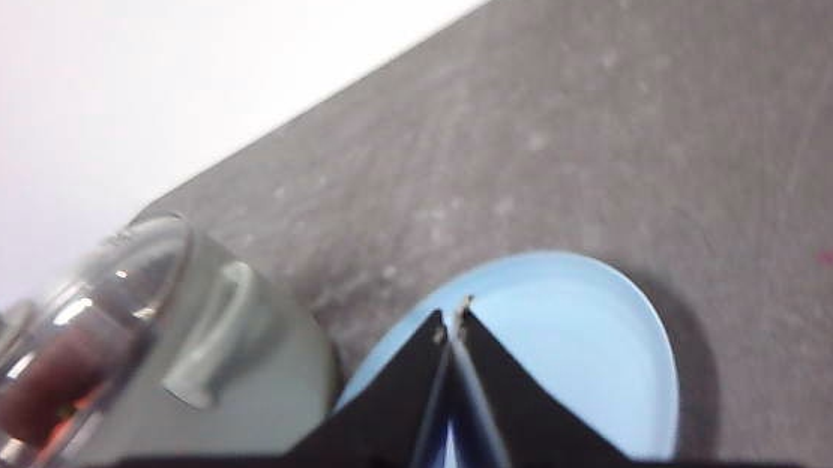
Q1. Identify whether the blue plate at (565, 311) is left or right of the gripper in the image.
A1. Right.

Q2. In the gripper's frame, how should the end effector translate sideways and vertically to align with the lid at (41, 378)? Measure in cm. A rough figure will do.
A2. 24 centimeters to the left; 18 centimeters down.

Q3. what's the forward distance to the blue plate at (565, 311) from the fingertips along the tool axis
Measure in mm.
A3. 195 millimeters.

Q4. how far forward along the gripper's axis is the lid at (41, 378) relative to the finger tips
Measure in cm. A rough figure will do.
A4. 22 centimeters.

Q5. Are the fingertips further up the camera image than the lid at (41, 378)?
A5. Yes.

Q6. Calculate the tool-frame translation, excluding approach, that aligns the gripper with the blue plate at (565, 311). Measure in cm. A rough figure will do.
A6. 6 centimeters to the right; 11 centimeters down.

